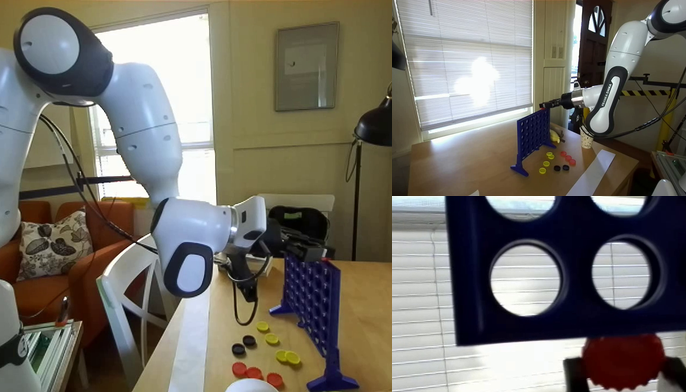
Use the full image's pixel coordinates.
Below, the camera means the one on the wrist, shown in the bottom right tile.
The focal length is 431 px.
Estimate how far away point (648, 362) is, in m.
0.16
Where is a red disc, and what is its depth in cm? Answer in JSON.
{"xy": [623, 360], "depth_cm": 15.7}
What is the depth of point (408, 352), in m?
0.69
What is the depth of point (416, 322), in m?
0.70
